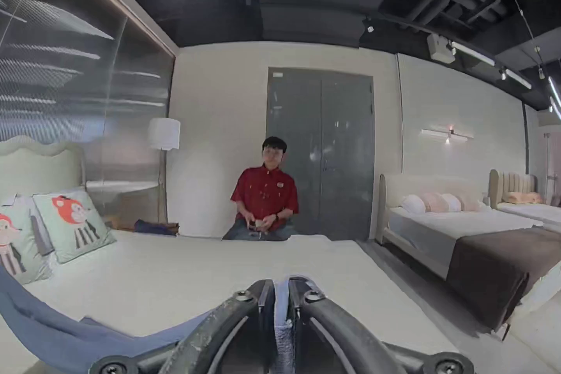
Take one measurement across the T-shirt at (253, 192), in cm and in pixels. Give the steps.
Physical span ~ 53.9 cm
Edge pixels: (230, 197), (295, 185)
Apparent span = sqrt((295 - 230)**2 + (197 - 185)**2) = 66 px
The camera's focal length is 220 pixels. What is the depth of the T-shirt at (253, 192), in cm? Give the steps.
Depth = focal length * physical span / apparent span = 220 * 53.9 / 66 = 179.7 cm
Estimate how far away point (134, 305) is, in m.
0.536
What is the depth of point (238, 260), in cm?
99.2
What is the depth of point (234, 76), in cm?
268.2
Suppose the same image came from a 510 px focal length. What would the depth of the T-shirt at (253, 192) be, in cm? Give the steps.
Depth = focal length * physical span / apparent span = 510 * 53.9 / 66 = 416.5 cm
